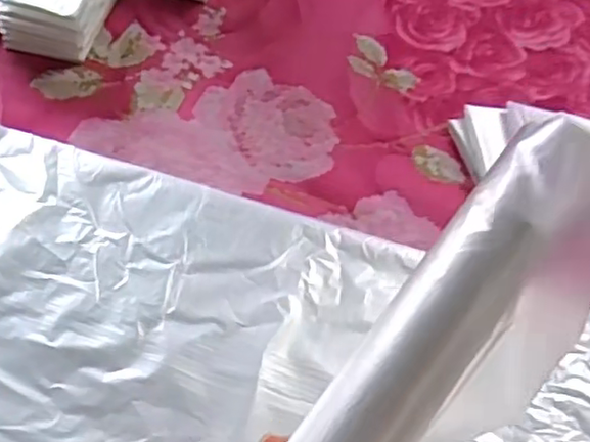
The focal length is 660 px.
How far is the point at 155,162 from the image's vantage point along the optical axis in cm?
45.8

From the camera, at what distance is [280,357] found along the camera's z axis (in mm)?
386

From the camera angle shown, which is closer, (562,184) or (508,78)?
(562,184)

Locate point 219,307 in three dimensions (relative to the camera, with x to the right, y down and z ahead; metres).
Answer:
(-0.047, 0.054, 0.398)

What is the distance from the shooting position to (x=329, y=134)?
49.2 centimetres

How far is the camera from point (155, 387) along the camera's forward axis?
0.365 metres

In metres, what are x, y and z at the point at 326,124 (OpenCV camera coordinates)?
(0.022, -0.070, 0.497)

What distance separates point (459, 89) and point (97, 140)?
0.280m

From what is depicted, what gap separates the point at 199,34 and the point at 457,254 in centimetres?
33.6

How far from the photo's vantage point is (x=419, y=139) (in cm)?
50.5

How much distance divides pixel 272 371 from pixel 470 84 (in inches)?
11.54

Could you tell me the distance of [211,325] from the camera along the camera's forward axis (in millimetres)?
391

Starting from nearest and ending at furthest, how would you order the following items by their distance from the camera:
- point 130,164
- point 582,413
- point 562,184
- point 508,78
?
1. point 562,184
2. point 582,413
3. point 130,164
4. point 508,78

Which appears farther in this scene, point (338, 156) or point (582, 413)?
point (338, 156)

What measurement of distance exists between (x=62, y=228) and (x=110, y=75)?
0.141 m

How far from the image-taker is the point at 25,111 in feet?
1.532

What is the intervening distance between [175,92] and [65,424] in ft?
0.846

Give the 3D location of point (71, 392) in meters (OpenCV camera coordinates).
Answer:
(-0.128, 0.098, 0.357)

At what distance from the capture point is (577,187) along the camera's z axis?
0.279 meters

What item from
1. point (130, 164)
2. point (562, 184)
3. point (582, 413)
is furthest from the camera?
point (130, 164)

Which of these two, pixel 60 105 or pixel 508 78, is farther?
pixel 508 78

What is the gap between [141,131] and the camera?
47.2cm

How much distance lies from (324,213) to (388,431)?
0.712ft
